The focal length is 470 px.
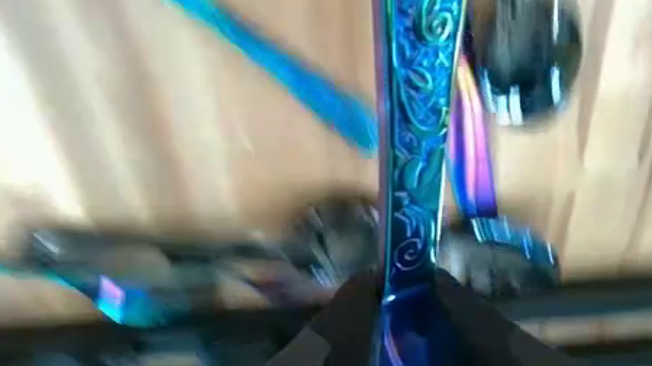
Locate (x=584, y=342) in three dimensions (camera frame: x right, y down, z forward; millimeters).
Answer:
(160, 98, 276)

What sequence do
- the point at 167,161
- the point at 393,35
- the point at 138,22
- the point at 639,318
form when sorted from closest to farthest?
the point at 393,35
the point at 138,22
the point at 167,161
the point at 639,318

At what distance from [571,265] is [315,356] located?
0.246m

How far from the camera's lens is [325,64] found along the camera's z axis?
20.8 centimetres

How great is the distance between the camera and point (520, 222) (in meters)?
0.248

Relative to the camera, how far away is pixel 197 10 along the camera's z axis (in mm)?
198

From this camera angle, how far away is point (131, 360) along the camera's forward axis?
26.3 centimetres

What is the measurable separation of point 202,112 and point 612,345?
274mm

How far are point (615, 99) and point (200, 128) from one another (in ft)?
0.634

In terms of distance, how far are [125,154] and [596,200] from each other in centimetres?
23.9

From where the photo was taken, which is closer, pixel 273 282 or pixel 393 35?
pixel 393 35

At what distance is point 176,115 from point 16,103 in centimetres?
6.8

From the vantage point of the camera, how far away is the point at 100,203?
0.793ft

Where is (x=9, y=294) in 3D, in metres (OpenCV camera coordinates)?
(-0.174, 0.062, 0.266)

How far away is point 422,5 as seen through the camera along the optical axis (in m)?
0.075

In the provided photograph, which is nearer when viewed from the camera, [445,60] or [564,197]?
[445,60]

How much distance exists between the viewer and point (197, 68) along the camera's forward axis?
0.210 meters

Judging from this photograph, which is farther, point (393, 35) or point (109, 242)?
point (109, 242)

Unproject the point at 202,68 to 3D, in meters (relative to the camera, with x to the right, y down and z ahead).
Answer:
(-0.053, -0.049, 0.210)

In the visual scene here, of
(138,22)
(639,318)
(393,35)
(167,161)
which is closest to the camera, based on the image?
(393,35)

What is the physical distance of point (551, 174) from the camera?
0.233 metres

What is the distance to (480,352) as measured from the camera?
0.066 m
